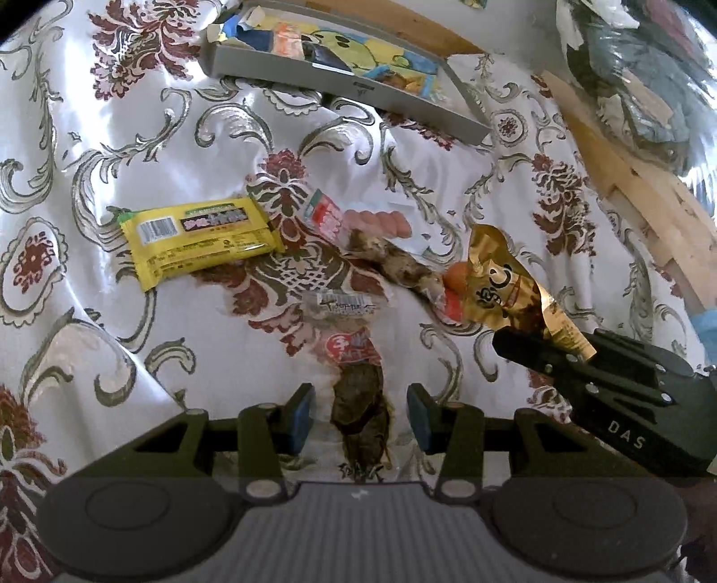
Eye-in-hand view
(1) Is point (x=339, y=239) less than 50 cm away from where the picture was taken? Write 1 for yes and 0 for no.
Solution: 1
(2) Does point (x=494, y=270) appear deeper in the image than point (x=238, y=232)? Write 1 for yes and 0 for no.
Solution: 0
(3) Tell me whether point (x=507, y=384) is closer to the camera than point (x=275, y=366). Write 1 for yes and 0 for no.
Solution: 0
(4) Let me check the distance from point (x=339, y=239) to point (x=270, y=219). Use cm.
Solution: 5.6 cm
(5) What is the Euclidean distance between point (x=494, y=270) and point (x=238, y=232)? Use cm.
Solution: 16.2 cm
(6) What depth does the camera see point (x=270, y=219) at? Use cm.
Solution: 24.0 cm
